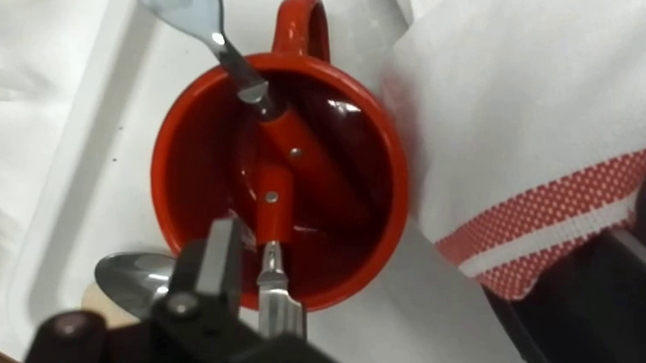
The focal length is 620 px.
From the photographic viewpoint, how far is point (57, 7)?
0.980 ft

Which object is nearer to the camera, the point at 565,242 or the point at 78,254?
the point at 565,242

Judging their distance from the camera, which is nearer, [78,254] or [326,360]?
[326,360]

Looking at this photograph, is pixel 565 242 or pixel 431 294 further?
pixel 431 294

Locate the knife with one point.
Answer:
(272, 272)

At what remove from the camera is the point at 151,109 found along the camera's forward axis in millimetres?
297

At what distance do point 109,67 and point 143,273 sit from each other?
9.6 cm

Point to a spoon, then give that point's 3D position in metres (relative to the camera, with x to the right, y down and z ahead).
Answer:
[131, 281], at (-0.089, 0.046, 0.283)

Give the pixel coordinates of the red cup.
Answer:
[175,129]

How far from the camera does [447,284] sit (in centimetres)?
28.9

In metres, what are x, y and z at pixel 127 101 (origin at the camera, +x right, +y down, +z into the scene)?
(-0.096, -0.039, 0.296)

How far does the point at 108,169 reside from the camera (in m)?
0.30

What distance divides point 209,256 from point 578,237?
9.6cm

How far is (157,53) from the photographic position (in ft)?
0.96

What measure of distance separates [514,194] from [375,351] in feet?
0.49

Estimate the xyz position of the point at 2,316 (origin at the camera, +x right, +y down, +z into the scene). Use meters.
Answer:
(-0.173, 0.074, 0.327)

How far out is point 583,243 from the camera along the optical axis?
15.8 centimetres

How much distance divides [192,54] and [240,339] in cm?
21.1

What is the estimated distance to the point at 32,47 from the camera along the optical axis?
0.994 feet

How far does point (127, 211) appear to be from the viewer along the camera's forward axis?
30.5cm
